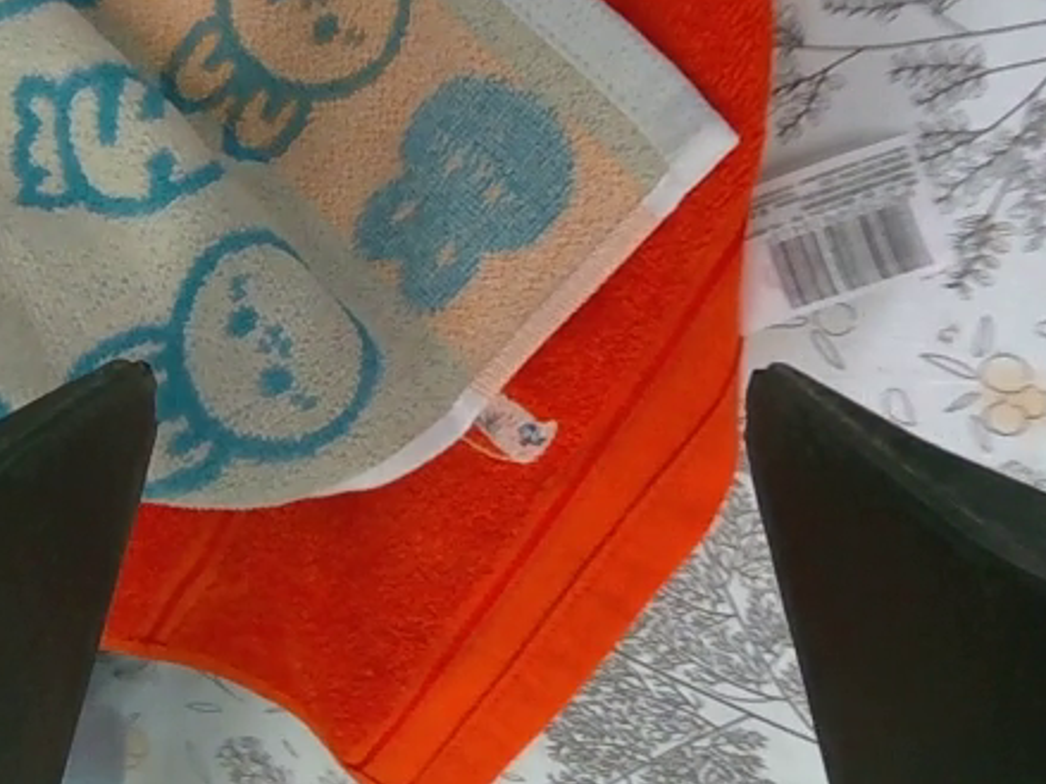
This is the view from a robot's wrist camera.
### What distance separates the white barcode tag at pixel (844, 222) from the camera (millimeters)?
around 219 millimeters

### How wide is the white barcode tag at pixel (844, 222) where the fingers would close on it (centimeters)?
around 3.9 centimeters

